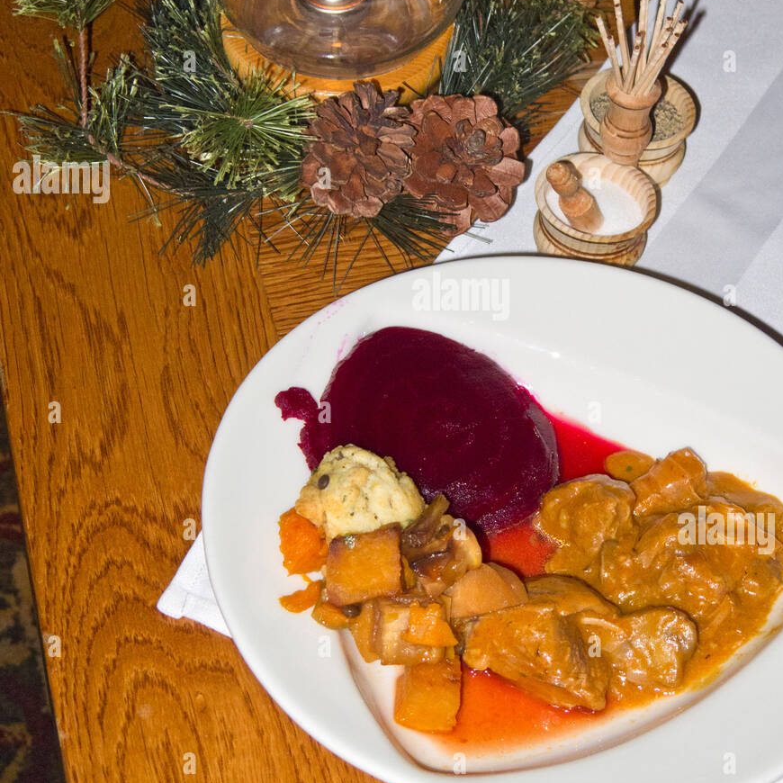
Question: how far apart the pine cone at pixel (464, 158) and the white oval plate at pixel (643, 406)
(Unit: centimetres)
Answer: 13.9 cm

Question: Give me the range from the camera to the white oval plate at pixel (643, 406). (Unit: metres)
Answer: 0.797 m

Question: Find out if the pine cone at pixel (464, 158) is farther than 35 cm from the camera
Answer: yes

